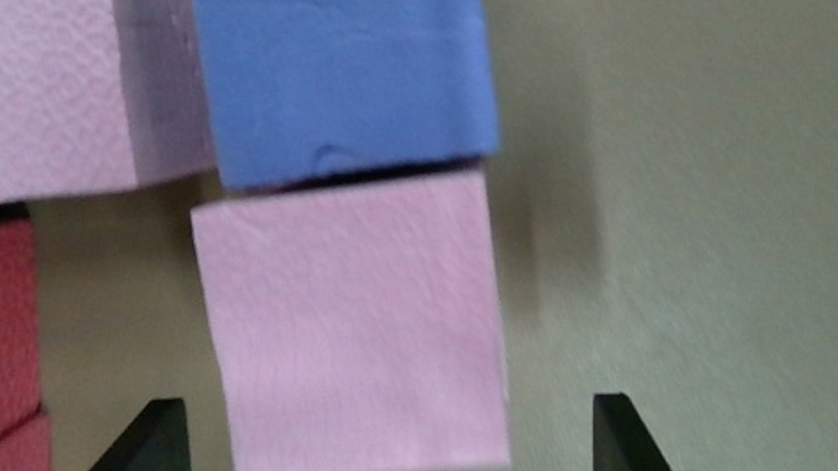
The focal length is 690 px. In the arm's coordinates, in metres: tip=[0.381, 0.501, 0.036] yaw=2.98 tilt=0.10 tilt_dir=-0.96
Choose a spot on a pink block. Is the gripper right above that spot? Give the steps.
Pink block: at (354, 320)
Going straight down, the gripper lands at: (392, 404)
Error right in the picture ≈ -0.004 m
Error up in the picture ≈ 0.027 m
Picture right, in the arm's axes = (cos(yaw), sin(yaw)) = (cos(2.98), sin(2.98)) = (-0.987, 0.161)
Picture up, in the arm's axes = (-sin(yaw), cos(yaw)) = (-0.161, -0.987)
Move = error right × picture right + error up × picture up = -0.004 × (-0.987, 0.161) + 0.027 × (-0.161, -0.987) = (0.000, -0.027) m
Target = tip + move = (0.381, 0.501) + (0.000, -0.027) = (0.381, 0.474) m
Distance to move = √(0.000² + (-0.027)²) = 0.027 m
Lined up (within 0.02 m)? 0.027 ≥ 0.02, so no
